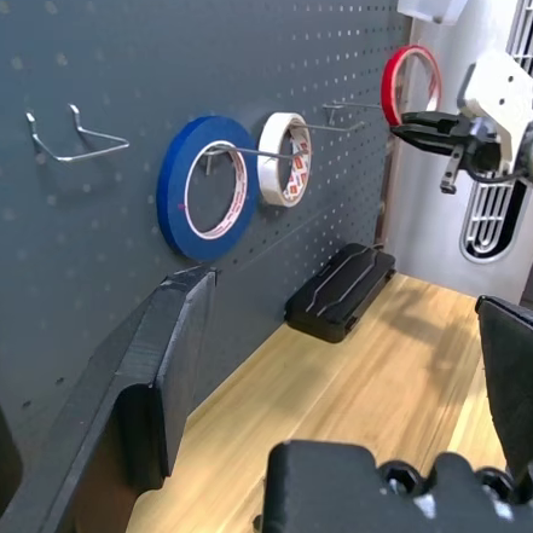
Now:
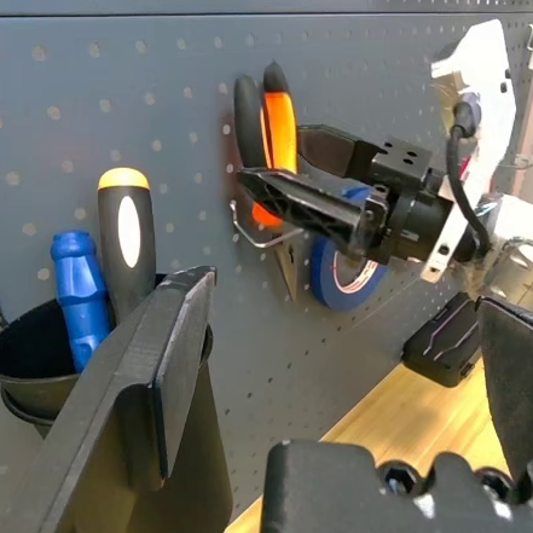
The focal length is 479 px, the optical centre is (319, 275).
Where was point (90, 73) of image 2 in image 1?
out of view
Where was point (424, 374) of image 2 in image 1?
[308, 331]
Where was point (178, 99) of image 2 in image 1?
out of view
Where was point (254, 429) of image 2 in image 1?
hidden
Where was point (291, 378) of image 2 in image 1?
hidden
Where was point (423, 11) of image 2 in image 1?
out of view
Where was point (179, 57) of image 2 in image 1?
out of view
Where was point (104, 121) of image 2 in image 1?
out of view
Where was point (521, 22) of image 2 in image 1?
out of view
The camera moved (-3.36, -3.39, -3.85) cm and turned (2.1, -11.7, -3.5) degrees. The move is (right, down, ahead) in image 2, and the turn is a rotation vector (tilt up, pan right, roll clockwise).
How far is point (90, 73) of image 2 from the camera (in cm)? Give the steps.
In image 1: out of view, so can't triangulate
Depth by eye ≈ 22.6 cm
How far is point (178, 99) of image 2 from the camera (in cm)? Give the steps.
In image 1: out of view, so can't triangulate
Depth by eye ≈ 26.4 cm
